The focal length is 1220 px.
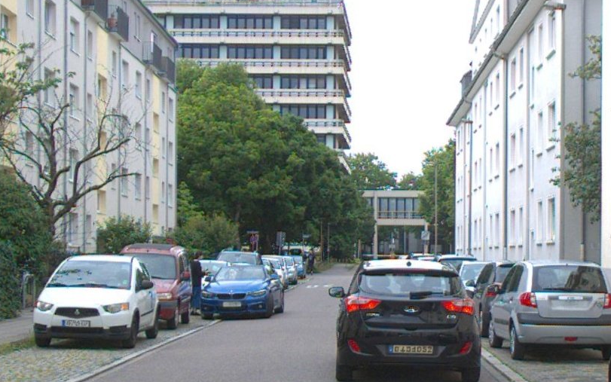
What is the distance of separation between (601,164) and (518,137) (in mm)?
17814

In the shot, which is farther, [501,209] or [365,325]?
[501,209]

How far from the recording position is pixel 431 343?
1405 centimetres

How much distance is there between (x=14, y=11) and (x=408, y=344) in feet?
117

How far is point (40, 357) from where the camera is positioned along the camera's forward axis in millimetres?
19683

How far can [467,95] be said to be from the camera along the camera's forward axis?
6809cm

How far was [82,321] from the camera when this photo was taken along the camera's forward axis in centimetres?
2044

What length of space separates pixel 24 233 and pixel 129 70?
33.6 meters

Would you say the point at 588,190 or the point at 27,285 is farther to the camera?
the point at 588,190

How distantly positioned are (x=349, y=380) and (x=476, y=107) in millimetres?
52333

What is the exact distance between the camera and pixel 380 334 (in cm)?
1407

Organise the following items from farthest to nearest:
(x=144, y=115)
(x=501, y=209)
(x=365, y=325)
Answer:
(x=144, y=115)
(x=501, y=209)
(x=365, y=325)

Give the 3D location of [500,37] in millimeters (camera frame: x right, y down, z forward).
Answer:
(8122, -6095, 50419)

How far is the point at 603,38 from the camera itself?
32.2m

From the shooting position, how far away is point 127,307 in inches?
820

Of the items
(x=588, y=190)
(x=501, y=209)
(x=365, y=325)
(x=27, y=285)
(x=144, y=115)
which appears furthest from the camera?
(x=144, y=115)

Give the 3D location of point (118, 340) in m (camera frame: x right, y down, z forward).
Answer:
(-3.11, 2.40, 20.62)

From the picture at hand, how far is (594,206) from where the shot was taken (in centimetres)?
3644

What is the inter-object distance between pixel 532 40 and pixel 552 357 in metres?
29.3

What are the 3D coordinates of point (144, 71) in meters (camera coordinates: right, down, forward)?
(-9.44, -6.69, 73.31)

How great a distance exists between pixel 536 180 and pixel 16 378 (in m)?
31.5

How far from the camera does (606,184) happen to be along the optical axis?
1248 inches
